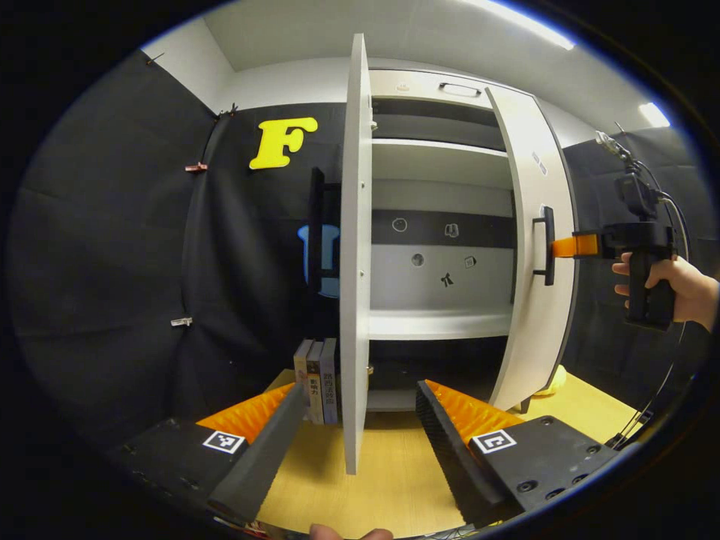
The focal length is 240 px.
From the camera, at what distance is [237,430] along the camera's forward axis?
0.242 ft

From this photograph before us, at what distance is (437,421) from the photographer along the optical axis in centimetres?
9.0

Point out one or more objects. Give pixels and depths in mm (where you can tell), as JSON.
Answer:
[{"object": "white cabinet", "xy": [439, 324], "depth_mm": 498}, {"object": "black handle", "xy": [550, 240], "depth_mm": 318}, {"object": "table", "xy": [398, 480]}]

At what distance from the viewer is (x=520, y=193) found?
335mm

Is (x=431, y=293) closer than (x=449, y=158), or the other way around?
(x=449, y=158)

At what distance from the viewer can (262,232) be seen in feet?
2.743

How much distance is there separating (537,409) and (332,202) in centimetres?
105.5

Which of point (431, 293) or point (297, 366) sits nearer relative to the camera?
point (297, 366)

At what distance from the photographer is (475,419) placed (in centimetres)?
8.3

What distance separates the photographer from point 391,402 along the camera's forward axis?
0.453m

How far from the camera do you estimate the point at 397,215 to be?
0.718m

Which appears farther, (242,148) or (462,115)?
(242,148)

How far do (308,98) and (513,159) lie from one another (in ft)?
3.508

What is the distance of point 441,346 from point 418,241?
1.263 ft

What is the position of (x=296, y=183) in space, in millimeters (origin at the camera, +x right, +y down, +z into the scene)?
(-247, -385, 859)

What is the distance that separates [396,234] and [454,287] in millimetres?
265

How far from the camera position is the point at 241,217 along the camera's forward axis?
32.20 inches

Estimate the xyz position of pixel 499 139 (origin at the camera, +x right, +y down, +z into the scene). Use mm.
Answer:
(452, -483, 572)
